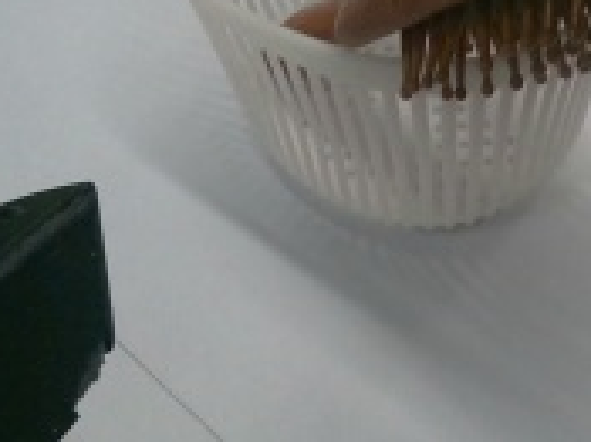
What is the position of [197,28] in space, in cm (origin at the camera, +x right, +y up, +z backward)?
(-4.1, 8.3, -31.9)

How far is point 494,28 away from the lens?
125mm

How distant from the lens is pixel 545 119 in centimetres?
20.3

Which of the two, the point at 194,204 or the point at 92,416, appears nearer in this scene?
the point at 92,416

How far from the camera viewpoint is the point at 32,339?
0.079 metres

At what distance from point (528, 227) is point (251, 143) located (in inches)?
4.26

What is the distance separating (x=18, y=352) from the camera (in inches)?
3.02

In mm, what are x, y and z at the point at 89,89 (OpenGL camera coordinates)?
(-83, 55, -313)

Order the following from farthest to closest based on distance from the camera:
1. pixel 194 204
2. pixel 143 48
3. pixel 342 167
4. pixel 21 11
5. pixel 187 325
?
pixel 21 11 → pixel 143 48 → pixel 194 204 → pixel 187 325 → pixel 342 167

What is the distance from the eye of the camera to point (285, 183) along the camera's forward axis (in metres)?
0.271

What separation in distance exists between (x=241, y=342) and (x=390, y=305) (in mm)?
49

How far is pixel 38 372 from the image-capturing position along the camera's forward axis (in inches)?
3.16

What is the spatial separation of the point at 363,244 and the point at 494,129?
0.072 meters

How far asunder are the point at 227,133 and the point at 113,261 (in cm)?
6.3

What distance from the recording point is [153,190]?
0.281 m

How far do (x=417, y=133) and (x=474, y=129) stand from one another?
0.016 metres

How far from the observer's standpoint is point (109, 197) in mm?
284

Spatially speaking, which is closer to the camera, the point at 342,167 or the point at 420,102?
the point at 420,102

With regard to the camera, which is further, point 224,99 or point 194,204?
point 224,99

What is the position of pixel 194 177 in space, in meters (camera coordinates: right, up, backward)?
(-0.036, 0.017, -0.280)

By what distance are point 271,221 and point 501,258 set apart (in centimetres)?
8.1

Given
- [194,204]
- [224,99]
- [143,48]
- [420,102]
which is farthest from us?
[143,48]

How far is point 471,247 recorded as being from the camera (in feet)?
0.794
